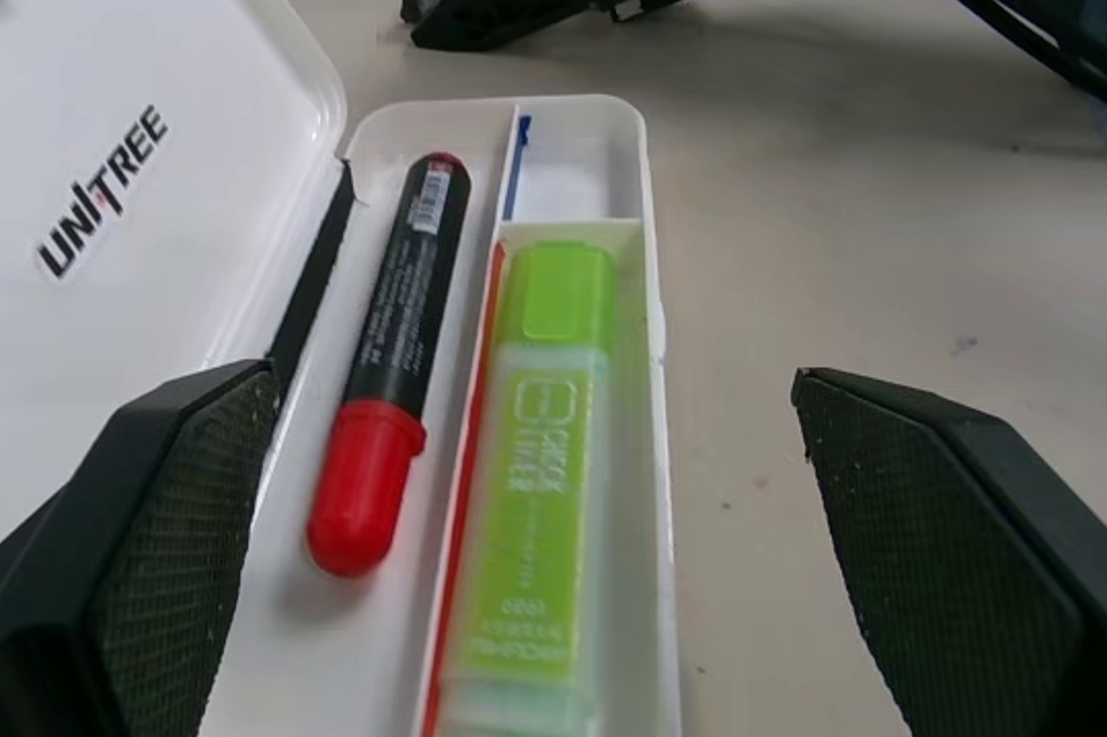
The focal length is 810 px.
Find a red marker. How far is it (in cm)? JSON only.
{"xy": [376, 436], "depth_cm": 16.1}
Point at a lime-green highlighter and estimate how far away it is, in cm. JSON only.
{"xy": [522, 651], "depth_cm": 12.7}
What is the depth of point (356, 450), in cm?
15.9
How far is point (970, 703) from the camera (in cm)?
6.8
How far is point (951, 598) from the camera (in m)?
0.069
